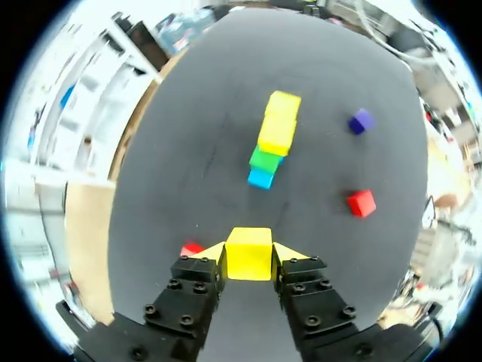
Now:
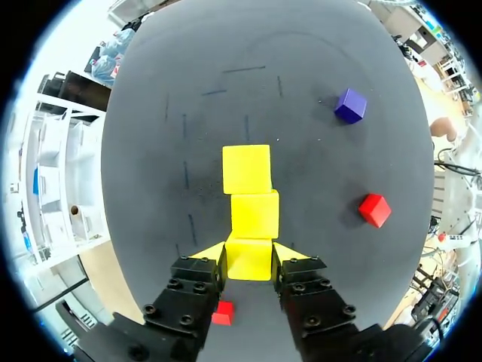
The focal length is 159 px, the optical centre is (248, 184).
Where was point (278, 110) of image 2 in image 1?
[308, 107]
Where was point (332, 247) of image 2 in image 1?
[318, 225]
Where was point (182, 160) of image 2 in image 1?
[228, 113]
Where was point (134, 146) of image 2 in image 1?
[192, 92]
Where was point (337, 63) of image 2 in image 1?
[362, 95]
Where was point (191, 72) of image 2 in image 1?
[258, 63]
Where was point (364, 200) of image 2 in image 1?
[354, 193]
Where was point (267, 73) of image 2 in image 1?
[309, 84]
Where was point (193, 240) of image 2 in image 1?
[206, 173]
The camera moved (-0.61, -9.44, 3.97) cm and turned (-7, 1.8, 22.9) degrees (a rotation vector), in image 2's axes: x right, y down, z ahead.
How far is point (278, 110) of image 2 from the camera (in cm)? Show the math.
Same point in image 1: (308, 107)
Lens distortion: too large to triangulate
Depth ≈ 17.7 cm
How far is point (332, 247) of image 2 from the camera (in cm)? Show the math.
Same point in image 1: (318, 225)
Lens distortion: too large to triangulate
Depth ≈ 18.0 cm
